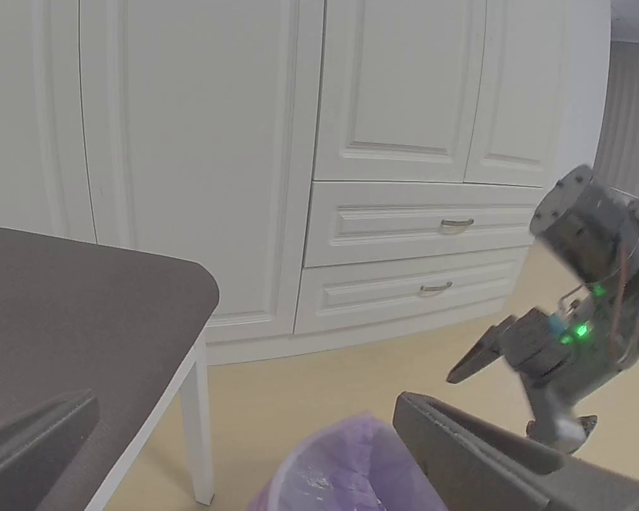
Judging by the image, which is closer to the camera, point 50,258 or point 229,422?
point 50,258

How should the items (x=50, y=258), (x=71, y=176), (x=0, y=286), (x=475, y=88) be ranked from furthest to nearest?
(x=475, y=88)
(x=71, y=176)
(x=50, y=258)
(x=0, y=286)

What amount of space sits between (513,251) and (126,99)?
109.8 centimetres

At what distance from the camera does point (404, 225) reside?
0.745 metres

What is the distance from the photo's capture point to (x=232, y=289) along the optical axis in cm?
64.9

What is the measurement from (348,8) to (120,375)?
2.050 feet

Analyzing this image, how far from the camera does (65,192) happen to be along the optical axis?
43.2cm

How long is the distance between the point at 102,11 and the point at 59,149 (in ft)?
0.755

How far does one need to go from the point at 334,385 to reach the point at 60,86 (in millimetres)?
805

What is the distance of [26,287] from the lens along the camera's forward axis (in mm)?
200

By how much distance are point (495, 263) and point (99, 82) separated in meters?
1.085

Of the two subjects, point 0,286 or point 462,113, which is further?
point 462,113

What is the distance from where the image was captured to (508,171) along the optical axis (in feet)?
2.722

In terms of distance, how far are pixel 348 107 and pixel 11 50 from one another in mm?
583

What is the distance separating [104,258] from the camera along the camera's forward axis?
268 millimetres

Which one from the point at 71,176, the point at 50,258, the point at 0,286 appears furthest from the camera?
the point at 71,176

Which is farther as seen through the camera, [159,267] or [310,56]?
[310,56]

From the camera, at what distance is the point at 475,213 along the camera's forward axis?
0.827 metres

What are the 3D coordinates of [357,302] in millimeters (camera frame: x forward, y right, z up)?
(806, 93, -114)

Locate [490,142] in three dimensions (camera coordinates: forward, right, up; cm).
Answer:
(76.1, 42.9, 26.6)

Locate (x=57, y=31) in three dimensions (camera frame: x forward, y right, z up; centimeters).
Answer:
(32.1, -37.4, 34.0)

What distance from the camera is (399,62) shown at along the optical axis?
1.892 ft

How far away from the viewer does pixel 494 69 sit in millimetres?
677
